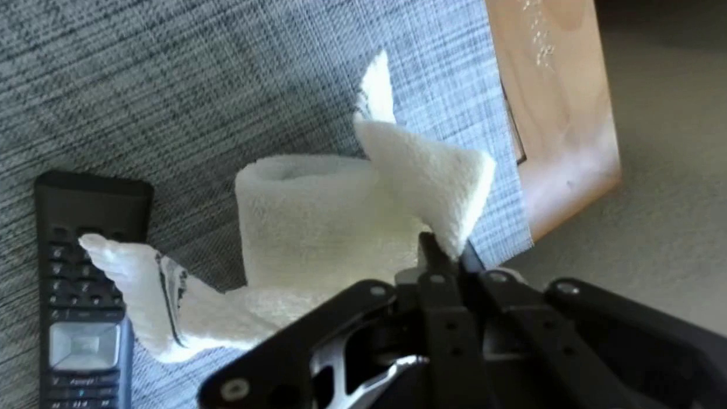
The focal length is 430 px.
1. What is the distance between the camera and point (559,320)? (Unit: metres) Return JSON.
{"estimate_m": 0.098}
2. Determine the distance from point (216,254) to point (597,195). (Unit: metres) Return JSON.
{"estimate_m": 0.316}
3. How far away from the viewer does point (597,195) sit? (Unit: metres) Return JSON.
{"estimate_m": 0.371}
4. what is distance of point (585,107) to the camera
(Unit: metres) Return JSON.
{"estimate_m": 0.326}
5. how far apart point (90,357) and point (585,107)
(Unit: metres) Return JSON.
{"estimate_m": 0.378}
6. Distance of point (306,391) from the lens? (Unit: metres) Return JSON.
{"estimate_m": 0.086}
